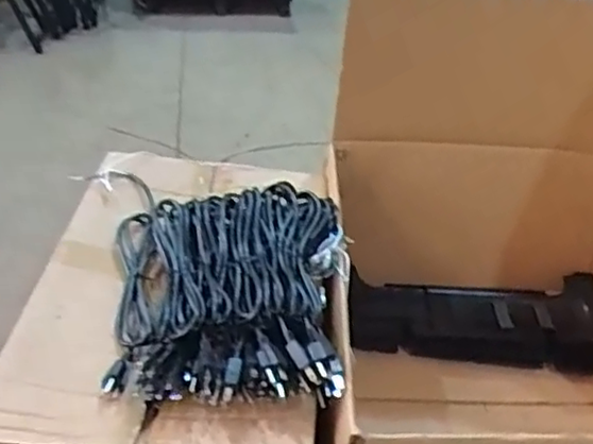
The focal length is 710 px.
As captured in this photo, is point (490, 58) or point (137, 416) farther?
point (490, 58)

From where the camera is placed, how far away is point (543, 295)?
118.9cm

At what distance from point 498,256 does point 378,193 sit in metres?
0.255

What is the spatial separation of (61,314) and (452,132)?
0.676 metres

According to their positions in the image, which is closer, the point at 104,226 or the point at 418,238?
the point at 104,226

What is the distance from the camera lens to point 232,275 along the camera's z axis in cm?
90.2

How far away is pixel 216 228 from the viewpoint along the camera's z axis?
97.9 cm

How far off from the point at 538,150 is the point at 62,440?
0.848 m

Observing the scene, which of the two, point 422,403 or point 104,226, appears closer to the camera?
point 104,226

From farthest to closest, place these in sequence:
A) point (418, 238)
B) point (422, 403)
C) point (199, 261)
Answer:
1. point (418, 238)
2. point (422, 403)
3. point (199, 261)

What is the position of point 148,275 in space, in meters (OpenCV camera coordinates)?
(-0.195, 0.070, 0.943)

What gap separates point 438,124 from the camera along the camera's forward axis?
117.2 cm

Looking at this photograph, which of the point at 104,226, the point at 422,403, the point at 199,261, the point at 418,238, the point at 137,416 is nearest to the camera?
the point at 137,416

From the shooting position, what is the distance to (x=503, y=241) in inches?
49.10

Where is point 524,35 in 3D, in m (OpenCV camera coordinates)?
(0.339, -0.277, 1.036)

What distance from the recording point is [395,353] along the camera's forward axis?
1.140m

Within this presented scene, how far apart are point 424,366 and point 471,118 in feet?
1.345

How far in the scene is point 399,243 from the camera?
4.112 ft

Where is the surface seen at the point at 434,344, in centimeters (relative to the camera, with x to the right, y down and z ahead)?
(22.1, 19.7, 113.9)

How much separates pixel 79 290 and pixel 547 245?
0.787 meters

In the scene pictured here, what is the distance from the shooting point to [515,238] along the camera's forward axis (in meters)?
1.241

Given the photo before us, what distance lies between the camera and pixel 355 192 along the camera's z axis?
118.7cm

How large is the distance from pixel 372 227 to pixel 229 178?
0.291 metres
